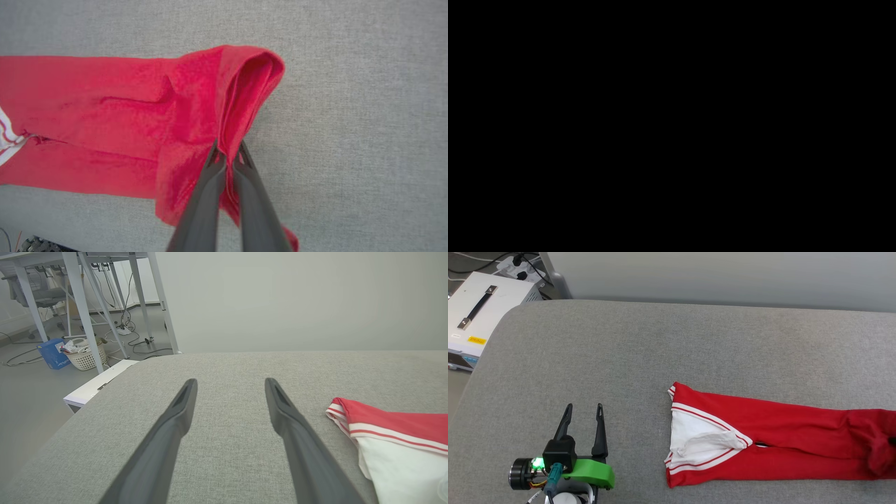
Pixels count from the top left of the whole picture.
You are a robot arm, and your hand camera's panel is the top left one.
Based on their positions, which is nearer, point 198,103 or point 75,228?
point 198,103

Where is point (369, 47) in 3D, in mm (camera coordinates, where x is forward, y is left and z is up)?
(143, -120, 65)

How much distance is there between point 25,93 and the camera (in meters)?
0.194

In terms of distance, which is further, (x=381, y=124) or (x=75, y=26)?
(x=75, y=26)

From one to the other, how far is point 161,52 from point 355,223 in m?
0.228

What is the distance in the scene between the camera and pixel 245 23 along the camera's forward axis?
159mm

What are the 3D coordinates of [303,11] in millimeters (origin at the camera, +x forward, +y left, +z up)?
(152, -69, 100)

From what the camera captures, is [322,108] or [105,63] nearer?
[322,108]

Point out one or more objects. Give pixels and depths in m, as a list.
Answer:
- garment (100, 103): 0.176 m

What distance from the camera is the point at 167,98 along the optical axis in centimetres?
16.5

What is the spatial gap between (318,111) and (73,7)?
0.956 feet

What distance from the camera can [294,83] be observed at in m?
0.150

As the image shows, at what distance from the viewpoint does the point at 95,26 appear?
188mm

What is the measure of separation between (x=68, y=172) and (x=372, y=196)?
11.39 inches

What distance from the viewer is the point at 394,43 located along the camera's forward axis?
0.140 meters

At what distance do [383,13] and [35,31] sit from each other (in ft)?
1.247

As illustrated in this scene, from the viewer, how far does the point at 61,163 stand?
18.6cm

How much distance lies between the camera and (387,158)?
13.9cm
